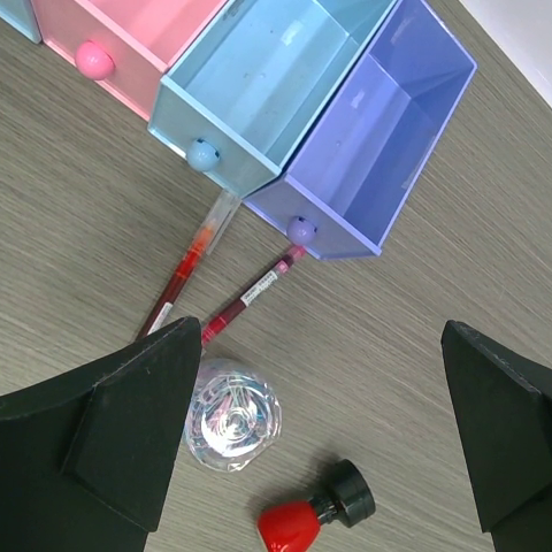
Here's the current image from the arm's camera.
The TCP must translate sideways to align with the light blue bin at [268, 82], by 4.0 centimeters left.
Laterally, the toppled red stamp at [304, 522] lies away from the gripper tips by 1.2 centimeters left.
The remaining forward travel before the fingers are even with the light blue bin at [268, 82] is 22.8 centimeters.
